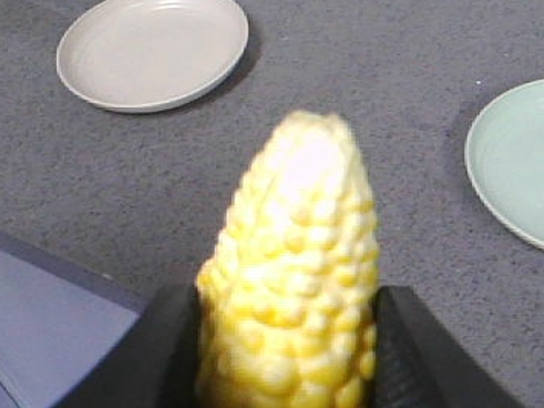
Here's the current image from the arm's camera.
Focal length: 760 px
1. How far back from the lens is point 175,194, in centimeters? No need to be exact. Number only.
67
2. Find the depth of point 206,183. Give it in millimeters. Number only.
668
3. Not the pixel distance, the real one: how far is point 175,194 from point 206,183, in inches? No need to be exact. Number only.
1
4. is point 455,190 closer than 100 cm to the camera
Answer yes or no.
Yes
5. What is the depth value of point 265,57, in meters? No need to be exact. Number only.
0.77
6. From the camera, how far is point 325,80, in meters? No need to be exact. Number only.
0.73
